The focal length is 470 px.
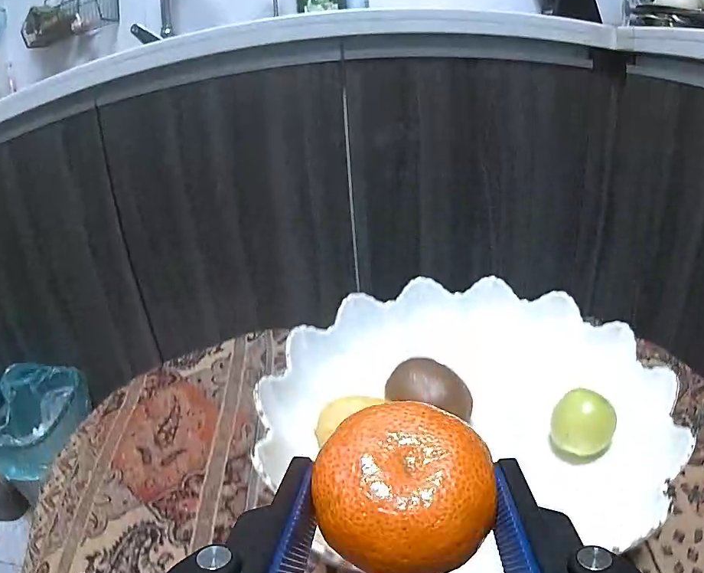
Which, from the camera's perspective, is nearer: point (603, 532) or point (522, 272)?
point (603, 532)

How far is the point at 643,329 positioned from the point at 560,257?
8.43 inches

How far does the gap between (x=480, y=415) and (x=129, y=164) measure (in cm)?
66.9

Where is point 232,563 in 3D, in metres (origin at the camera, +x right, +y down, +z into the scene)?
(-0.022, 0.045, 0.068)

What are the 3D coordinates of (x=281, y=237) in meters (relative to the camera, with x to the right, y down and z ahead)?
(-0.117, -0.083, 0.780)

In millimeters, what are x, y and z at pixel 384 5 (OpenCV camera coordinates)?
(63, -734, 1071)

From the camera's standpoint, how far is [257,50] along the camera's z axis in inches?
25.15

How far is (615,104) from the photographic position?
0.665 m

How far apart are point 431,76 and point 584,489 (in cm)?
60.7

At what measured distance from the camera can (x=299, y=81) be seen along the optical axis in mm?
665

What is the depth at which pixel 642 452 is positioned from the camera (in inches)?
10.02

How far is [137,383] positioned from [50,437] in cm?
51.8

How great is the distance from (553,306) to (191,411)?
0.325 m

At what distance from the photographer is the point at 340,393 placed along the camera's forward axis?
358 mm

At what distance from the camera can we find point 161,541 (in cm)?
26.7

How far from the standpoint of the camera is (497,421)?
33.7 centimetres

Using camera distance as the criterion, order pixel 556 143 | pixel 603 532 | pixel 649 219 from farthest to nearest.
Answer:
pixel 556 143 → pixel 649 219 → pixel 603 532

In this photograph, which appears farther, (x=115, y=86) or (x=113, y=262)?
(x=113, y=262)

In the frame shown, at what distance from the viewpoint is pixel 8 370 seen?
83.9cm

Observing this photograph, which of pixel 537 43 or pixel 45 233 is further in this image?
pixel 45 233

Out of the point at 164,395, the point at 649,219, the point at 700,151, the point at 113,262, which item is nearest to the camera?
the point at 164,395

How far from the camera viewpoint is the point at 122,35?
3.552 feet

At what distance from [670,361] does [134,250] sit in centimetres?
81.6
